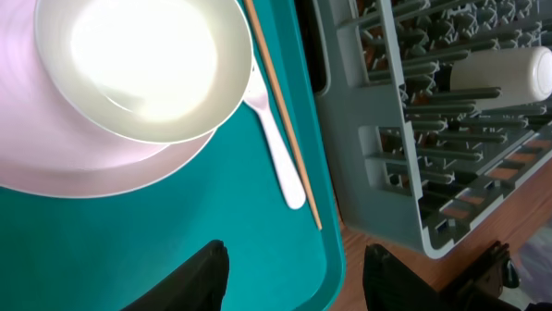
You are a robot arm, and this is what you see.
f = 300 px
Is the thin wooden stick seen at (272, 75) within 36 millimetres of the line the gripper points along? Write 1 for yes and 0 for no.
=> 1
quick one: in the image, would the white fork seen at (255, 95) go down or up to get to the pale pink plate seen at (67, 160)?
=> Down.
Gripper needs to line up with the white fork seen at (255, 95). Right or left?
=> Left.
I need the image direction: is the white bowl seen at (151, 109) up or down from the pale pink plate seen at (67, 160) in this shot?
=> Up.
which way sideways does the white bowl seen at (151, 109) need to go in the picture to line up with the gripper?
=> Right.
